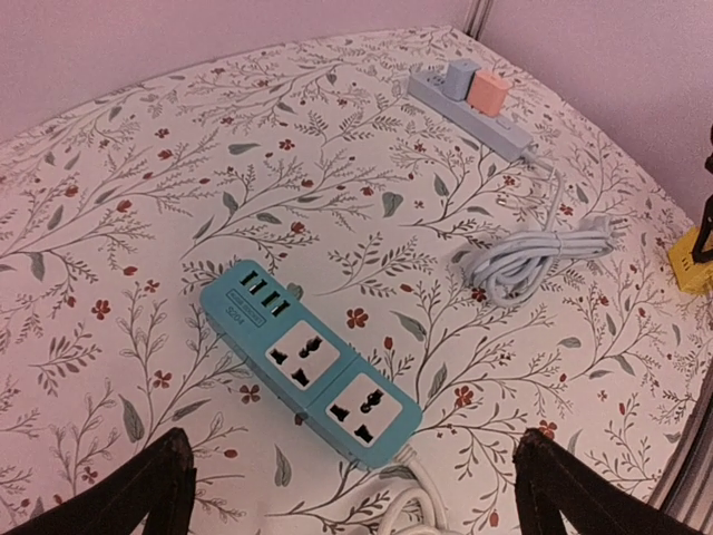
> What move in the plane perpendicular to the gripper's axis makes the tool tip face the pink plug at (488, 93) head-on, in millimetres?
right 155, then up 99
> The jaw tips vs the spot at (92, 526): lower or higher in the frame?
higher
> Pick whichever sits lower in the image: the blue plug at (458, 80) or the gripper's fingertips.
the gripper's fingertips
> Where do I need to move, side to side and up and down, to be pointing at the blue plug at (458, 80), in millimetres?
right 121, then up 111
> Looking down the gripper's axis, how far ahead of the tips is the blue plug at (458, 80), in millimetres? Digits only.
389
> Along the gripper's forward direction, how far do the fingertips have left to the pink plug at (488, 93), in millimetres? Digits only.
377
